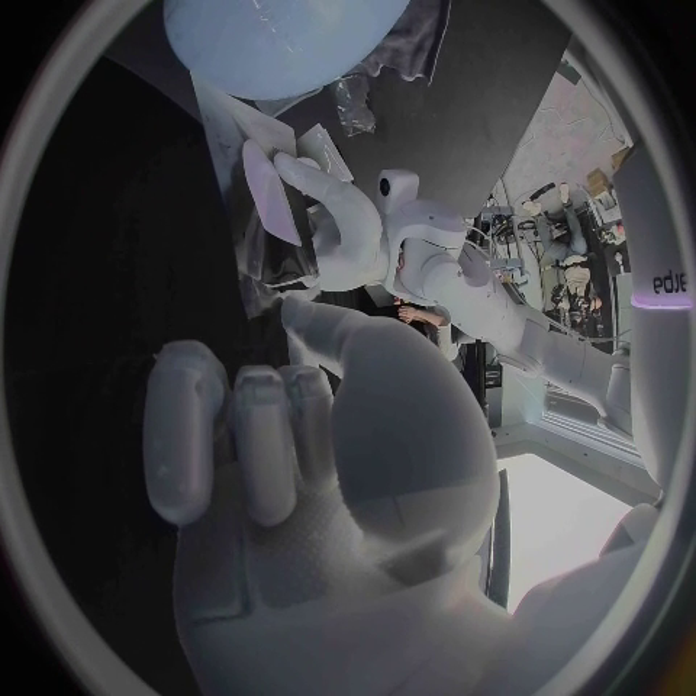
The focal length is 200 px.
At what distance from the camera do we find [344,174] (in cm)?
35.8

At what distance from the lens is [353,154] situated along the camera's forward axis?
33.0 cm

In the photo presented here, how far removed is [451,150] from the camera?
11.80 inches

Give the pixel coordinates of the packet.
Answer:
(270, 196)

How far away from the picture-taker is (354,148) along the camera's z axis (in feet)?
1.04

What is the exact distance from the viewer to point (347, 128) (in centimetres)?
27.0
